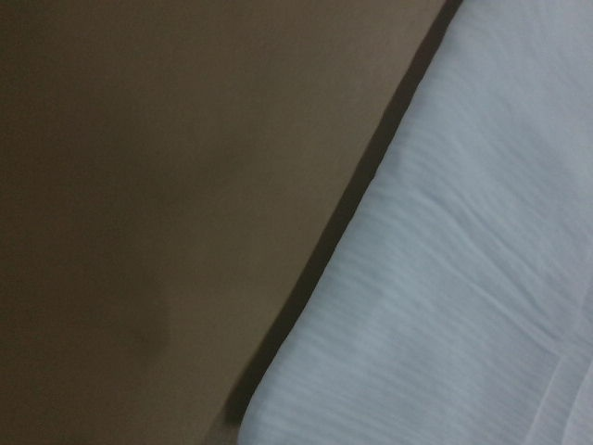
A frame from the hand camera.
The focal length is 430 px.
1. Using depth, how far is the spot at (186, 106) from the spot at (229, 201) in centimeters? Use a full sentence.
The estimated distance from the spot at (229, 201) to the spot at (186, 106) is 4.3 cm.
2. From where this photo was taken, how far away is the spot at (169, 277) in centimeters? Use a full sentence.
Along the camera's viewing axis, the spot at (169, 277) is 17.7 cm out.
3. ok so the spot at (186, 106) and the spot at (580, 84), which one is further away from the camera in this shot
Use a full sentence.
Of the spot at (186, 106) and the spot at (580, 84), the more remote from the camera is the spot at (580, 84).
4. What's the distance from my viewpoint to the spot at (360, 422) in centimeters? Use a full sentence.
The spot at (360, 422) is at a depth of 20.4 cm.
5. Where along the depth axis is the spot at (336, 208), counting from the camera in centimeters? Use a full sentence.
The spot at (336, 208) has a depth from the camera of 20.2 cm.
